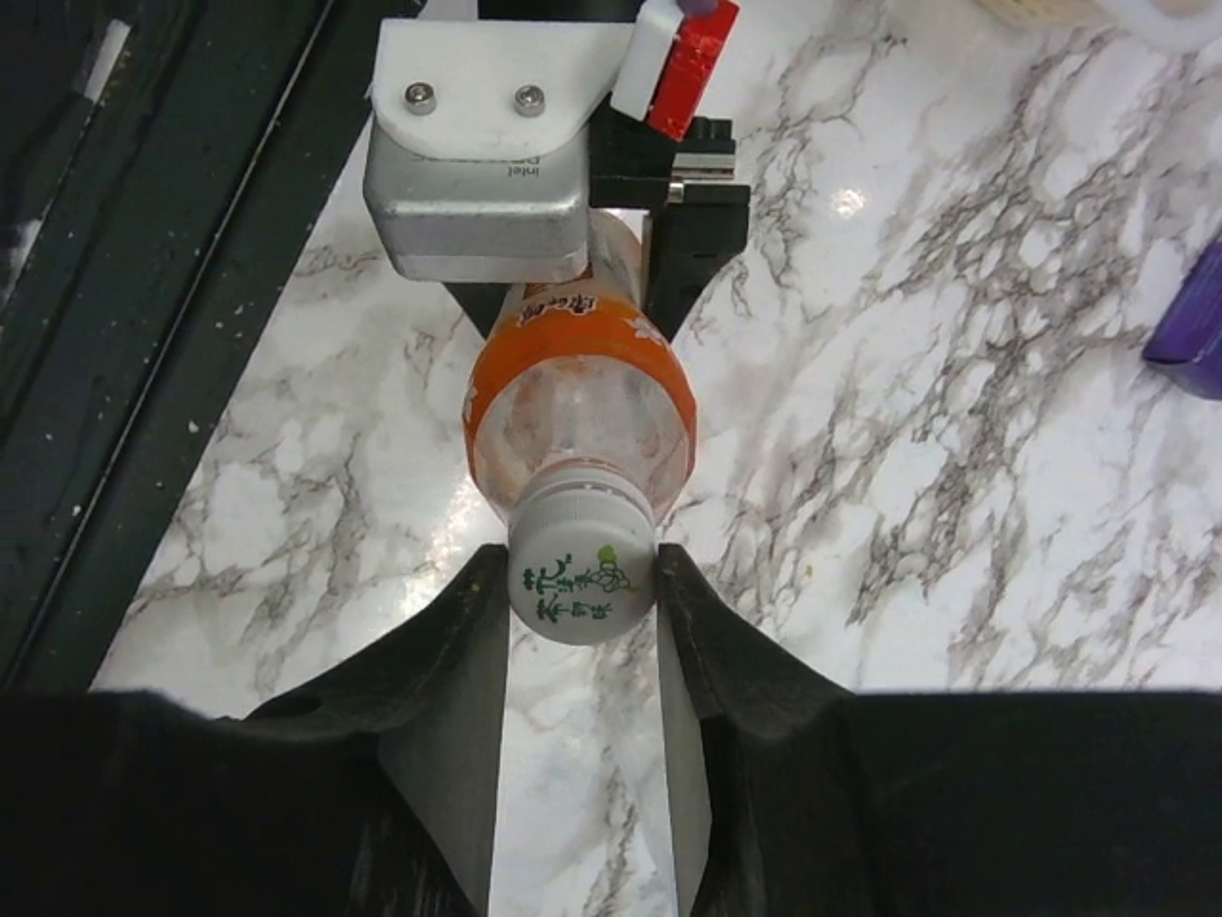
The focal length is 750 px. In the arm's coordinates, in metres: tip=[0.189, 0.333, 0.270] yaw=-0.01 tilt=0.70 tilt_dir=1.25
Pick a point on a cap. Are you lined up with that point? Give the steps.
Cap: pixel (583, 543)
Where the gripper would land, going straight down: (585, 561)
Gap right in the picture ≈ -0.003 m
Gap up in the picture ≈ 0.009 m
Picture right, in the arm's axes = (cos(yaw), sin(yaw)) = (cos(-0.01), sin(-0.01)) = (1.000, -0.010)
Picture up, in the arm's axes = (-sin(yaw), cos(yaw)) = (0.010, 1.000)
Move = gap right × picture right + gap up × picture up = -0.003 × (1.000, -0.010) + 0.009 × (0.010, 1.000) = (-0.003, 0.009) m
Target = tip + move = (0.189, 0.333) + (-0.003, 0.009) = (0.186, 0.342) m
Length of the move = √((-0.003)² + 0.009²) = 0.009 m
Lined up (within 0.02 m)? 0.009 < 0.02, so yes
